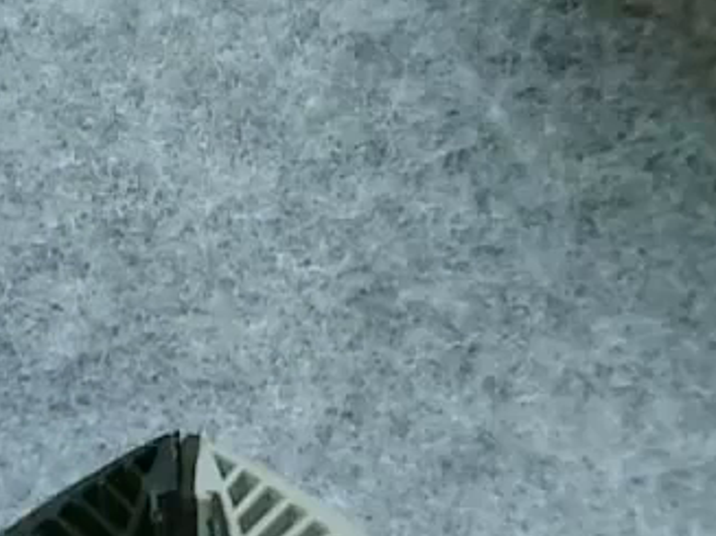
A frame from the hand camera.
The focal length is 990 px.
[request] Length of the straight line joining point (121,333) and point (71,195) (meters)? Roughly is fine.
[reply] It's about 0.02 meters.
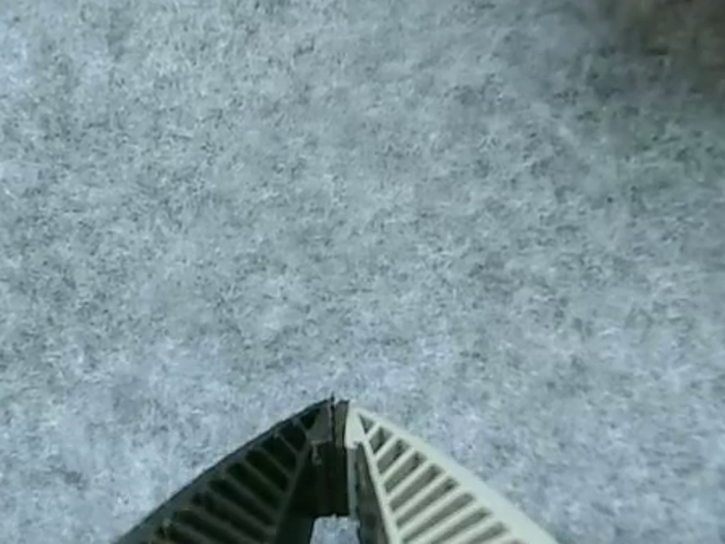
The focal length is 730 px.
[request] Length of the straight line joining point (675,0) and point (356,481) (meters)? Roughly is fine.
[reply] It's about 0.10 meters.
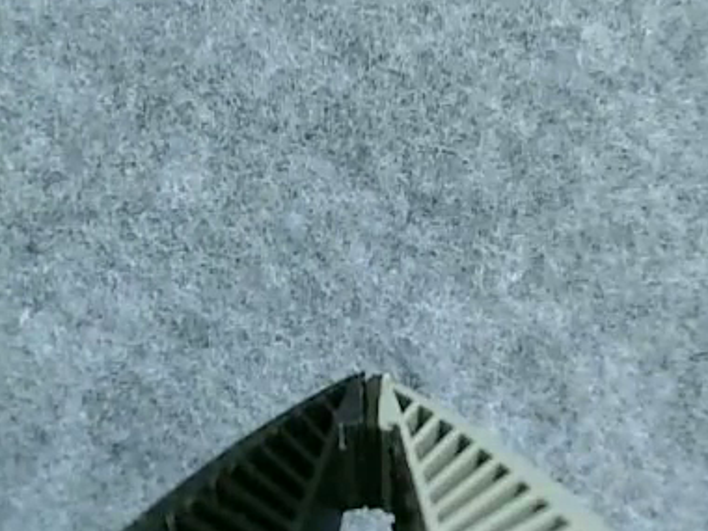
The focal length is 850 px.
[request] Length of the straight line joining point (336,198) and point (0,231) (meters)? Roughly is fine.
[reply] It's about 0.05 meters.
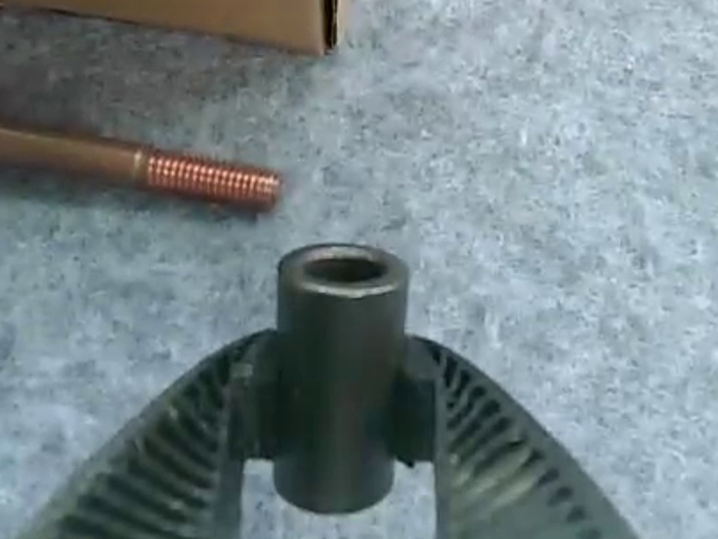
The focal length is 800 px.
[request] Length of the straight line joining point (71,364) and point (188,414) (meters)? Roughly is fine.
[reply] It's about 0.06 meters.
